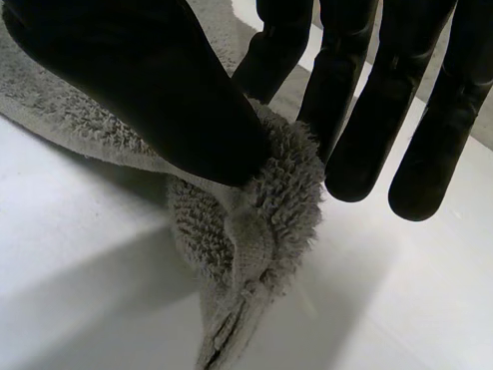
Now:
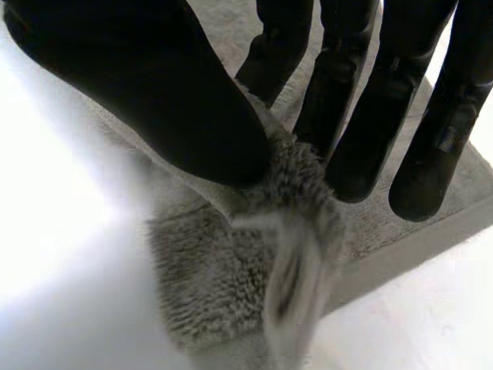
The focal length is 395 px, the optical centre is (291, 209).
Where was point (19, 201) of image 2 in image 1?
out of view
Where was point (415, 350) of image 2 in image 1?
[323, 277]
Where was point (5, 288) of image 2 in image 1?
out of view
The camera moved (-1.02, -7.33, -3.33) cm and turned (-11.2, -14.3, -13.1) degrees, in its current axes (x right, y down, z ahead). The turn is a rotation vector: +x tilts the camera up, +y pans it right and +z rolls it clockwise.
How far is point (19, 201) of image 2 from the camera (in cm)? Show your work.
Same point in image 1: out of view, so can't triangulate
Depth by eye ≈ 16.9 cm
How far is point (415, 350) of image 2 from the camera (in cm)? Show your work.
Same point in image 1: (323, 277)
Lens distortion: small
With the camera's turn undone = (323, 277) rotated by (11.2, 14.3, 13.1) degrees = (416, 218)
Parallax in y = 218 − 350 = -132 px
Pixels from centre = 218 − 209 = 9 px
Depth = (focal length × move down − pixels from centre × move ahead) ÷ parallax = (395 × (-7.33) − 9 × (-3.33)) ÷ (-132) = (-2895.35 − (-29.97)) ÷ (-132) = -2865.38 ÷ (-132) = 21.7 cm
